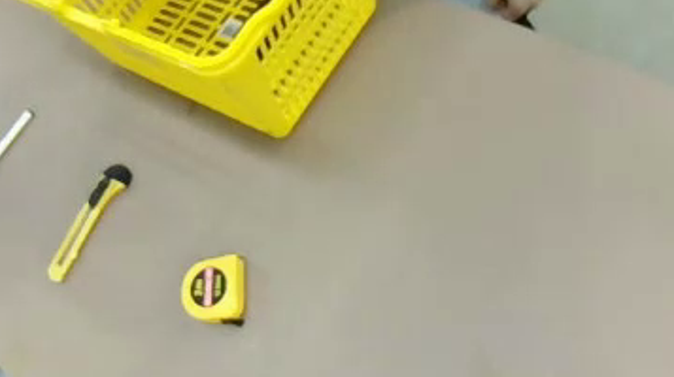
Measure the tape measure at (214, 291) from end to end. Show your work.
True size ≈ 6.2 cm
Endpoints: (214, 257), (214, 323)
Size in pixels = 323 - 257 = 66 px
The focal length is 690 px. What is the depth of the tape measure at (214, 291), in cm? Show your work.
Distance from the camera = focal length × true size / size in pixels = 690 × 6.2 / 66 = 64.8 cm
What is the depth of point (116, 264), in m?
0.69
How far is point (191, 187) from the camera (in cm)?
70.2
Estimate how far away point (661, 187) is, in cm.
57.3
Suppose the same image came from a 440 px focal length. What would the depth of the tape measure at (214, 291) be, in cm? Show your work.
Distance from the camera = focal length × true size / size in pixels = 440 × 6.2 / 66 = 41.3 cm
